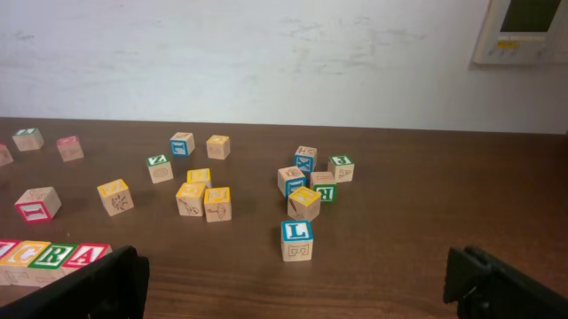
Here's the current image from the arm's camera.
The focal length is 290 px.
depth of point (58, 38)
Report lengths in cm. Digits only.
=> 56
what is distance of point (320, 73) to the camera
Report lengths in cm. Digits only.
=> 57
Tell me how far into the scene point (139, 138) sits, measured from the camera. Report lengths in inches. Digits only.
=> 22
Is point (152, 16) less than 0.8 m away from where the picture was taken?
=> yes
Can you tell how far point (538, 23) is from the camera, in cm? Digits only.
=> 50
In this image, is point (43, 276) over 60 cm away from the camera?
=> no
